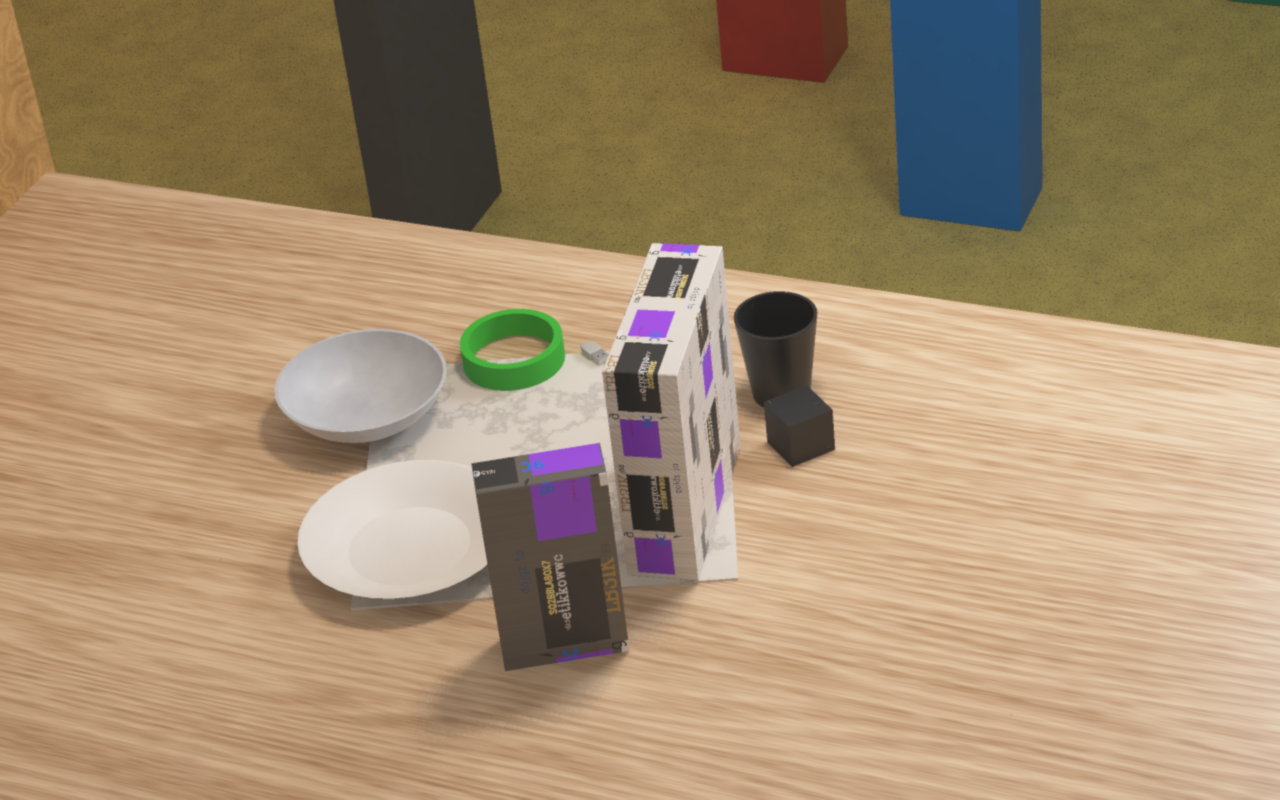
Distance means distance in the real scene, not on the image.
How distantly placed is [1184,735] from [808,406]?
451mm

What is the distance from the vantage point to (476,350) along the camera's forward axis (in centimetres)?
245.0

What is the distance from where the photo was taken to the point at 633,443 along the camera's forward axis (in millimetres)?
2100

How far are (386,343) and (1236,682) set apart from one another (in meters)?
0.814

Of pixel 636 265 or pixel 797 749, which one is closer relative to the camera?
pixel 797 749

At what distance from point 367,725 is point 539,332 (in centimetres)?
50.1

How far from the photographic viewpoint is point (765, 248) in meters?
4.173

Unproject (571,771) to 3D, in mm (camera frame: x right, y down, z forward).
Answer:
(-50, 272, 2015)

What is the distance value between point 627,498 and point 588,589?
9.5 cm

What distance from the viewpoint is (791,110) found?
449.2 centimetres

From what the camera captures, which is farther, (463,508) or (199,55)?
(199,55)

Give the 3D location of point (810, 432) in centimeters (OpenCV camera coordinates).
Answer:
(14.0, 2.7, 226.9)

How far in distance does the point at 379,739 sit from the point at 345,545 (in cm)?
22.8

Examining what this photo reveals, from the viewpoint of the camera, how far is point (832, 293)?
247.7 cm

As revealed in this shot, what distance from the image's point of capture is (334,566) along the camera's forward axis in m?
2.211

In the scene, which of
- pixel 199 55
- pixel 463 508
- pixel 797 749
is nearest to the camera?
pixel 797 749

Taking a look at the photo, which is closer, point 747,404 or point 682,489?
point 682,489

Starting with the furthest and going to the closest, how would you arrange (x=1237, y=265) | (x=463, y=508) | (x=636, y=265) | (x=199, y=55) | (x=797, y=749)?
(x=199, y=55) → (x=1237, y=265) → (x=636, y=265) → (x=463, y=508) → (x=797, y=749)

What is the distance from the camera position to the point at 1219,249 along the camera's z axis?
4057 millimetres

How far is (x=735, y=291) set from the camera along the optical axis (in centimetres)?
249.4

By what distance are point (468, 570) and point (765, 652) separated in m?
0.252

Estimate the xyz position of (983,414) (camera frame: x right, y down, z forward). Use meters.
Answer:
(0.288, 0.012, 2.313)

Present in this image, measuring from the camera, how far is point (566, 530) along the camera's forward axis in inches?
80.21
